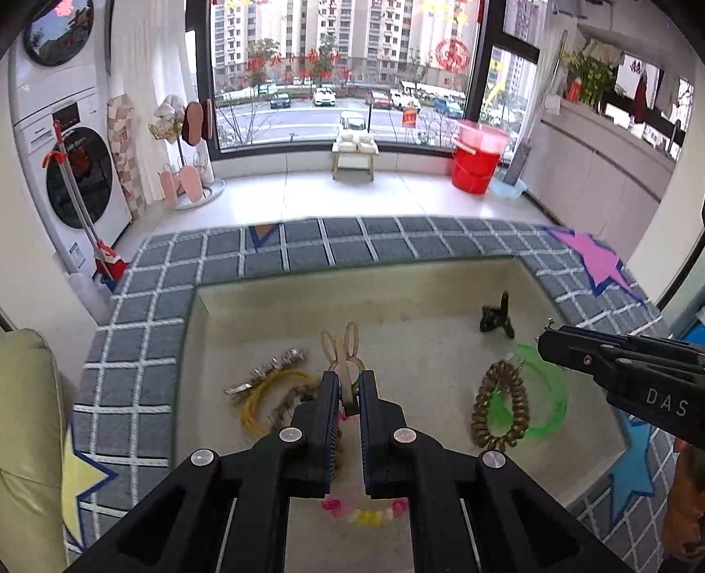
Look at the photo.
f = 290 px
the beige tray @ <263, 308> depth beyond point <198, 382> (inches): 1.9
the small stool @ <353, 157> z distance from camera (inches): 64.3
point <465, 97> depth estimate (inches): 61.3
point <363, 255> depth from viewpoint (inches): 10.9
range to point <522, 105> (inches): 60.4
